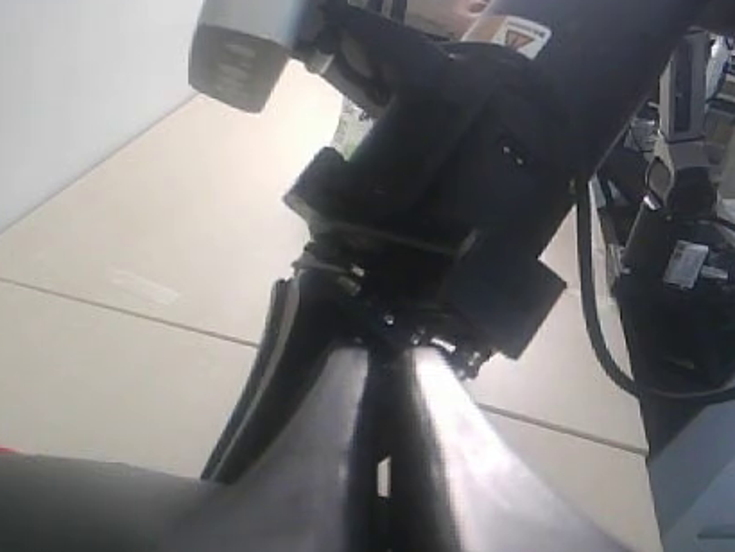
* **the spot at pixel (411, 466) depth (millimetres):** 97
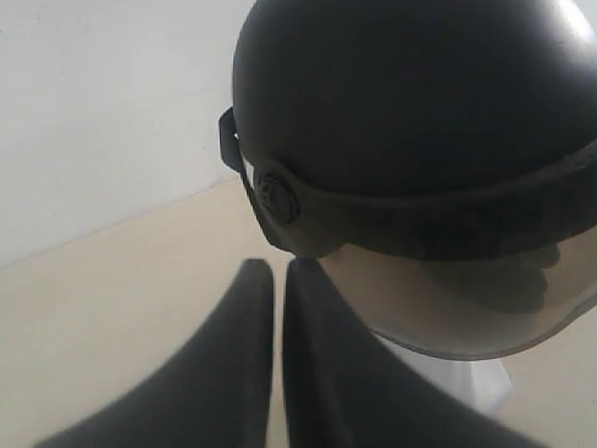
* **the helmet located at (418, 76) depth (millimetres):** 234
